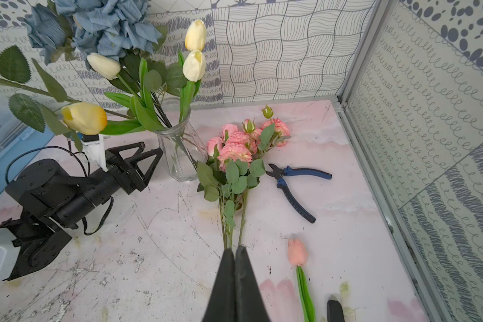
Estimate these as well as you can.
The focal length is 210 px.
- How far is the blue-black handle at (290, 171) in front of your fingers, counting only the gripper's forward direction? Give it in millimeters. Leave out the unit.
= 353
- What direction, left or right, puts the gripper in line with the blue-black handle at (290, 171)?
= right
